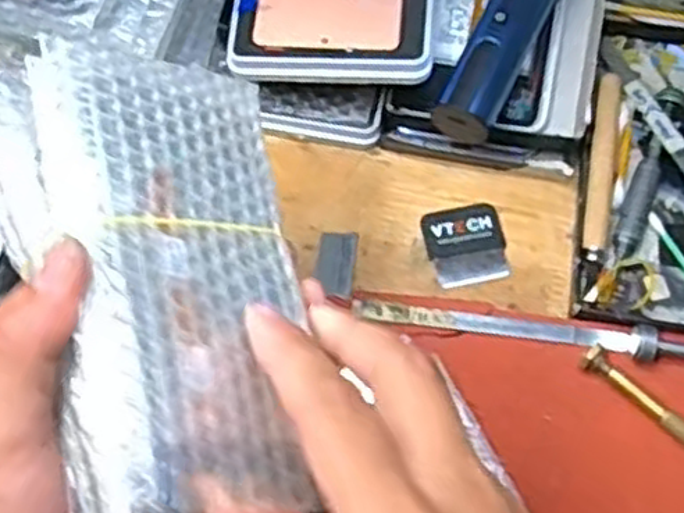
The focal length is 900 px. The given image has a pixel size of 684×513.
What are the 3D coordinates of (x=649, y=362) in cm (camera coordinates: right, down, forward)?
(13.9, 4.7, 41.8)

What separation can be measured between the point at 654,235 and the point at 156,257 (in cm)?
27.6

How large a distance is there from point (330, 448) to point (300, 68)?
0.800 feet

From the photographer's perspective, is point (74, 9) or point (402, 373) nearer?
point (402, 373)

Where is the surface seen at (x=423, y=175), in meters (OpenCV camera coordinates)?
(0.042, -0.043, 0.475)

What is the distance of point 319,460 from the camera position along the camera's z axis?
24.4 centimetres

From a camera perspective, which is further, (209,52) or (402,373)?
(209,52)

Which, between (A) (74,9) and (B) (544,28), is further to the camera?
(B) (544,28)

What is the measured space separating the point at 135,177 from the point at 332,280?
176 mm

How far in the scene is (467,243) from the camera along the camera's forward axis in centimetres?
45.6

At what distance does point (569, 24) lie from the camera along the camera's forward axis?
48.3cm

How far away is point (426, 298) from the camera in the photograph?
0.446 m

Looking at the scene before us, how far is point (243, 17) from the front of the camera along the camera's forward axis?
445mm

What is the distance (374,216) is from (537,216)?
0.083 m

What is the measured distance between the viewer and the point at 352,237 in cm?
46.0

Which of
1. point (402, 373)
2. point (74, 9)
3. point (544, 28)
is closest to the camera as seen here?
point (402, 373)

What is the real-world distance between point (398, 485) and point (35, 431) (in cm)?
10.8

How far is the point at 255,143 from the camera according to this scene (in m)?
0.338

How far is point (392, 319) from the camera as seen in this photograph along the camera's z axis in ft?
1.423

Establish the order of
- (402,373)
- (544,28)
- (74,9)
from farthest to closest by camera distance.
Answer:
(544,28) > (74,9) > (402,373)

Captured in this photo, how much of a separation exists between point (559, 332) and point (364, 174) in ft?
0.421

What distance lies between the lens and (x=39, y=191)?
0.287 meters

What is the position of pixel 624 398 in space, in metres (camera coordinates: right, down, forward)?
(0.127, 0.063, 0.414)
